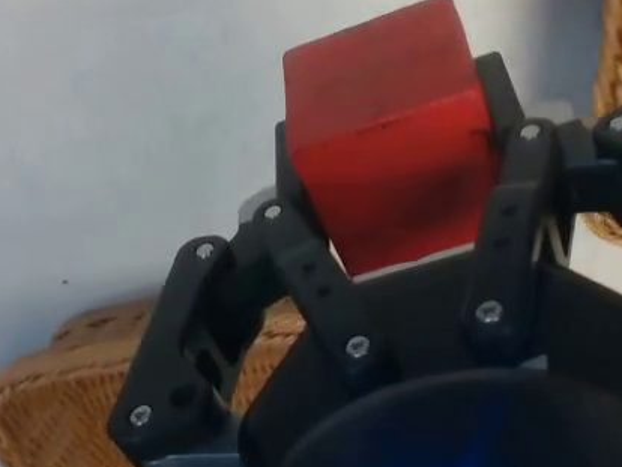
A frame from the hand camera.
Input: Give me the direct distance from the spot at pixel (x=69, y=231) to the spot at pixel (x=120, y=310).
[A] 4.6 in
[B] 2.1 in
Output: [B] 2.1 in
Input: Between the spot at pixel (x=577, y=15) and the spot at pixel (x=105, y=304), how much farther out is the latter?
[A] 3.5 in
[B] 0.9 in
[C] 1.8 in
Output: [A] 3.5 in
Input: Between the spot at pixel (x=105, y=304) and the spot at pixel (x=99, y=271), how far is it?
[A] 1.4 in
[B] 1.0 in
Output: [B] 1.0 in
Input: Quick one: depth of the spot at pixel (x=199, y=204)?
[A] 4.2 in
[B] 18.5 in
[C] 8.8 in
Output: [B] 18.5 in
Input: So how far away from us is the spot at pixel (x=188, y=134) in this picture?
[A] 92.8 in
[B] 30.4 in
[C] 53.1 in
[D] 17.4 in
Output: [D] 17.4 in
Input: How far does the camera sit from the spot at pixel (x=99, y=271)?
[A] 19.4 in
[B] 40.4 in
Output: [A] 19.4 in
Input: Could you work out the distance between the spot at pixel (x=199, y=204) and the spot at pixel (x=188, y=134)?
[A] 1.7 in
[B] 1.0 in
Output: [A] 1.7 in
